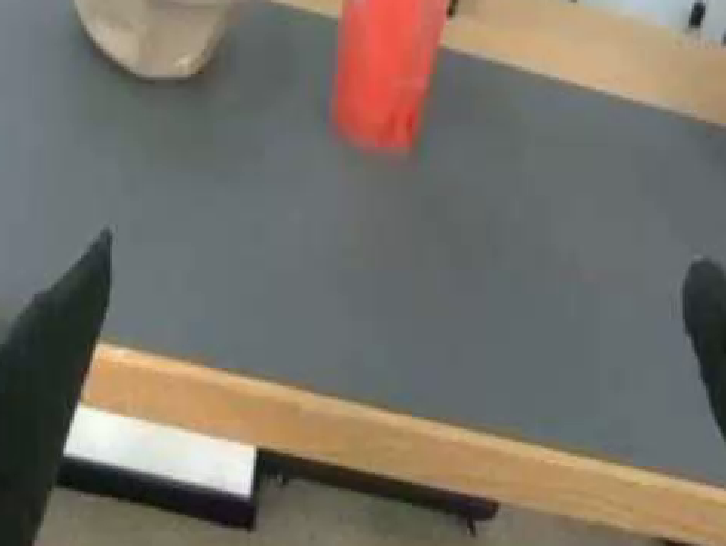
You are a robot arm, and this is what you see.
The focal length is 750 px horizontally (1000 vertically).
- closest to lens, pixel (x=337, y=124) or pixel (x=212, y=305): Pixel (x=212, y=305)
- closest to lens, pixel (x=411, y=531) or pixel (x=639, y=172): Pixel (x=639, y=172)
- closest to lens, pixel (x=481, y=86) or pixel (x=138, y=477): Pixel (x=481, y=86)
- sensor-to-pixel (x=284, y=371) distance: 30.5 centimeters
